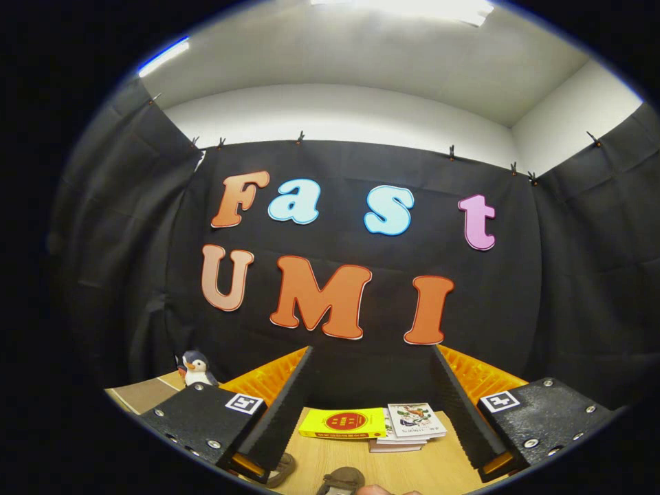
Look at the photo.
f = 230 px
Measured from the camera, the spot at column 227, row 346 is 90.7 cm away.
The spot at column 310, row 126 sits 165.8 cm from the camera.
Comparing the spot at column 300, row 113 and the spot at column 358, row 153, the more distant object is the spot at column 300, row 113.
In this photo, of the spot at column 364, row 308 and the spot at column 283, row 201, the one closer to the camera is the spot at column 364, row 308.
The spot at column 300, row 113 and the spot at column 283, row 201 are 131.5 cm apart.
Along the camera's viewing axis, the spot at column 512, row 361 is 70.4 cm out.
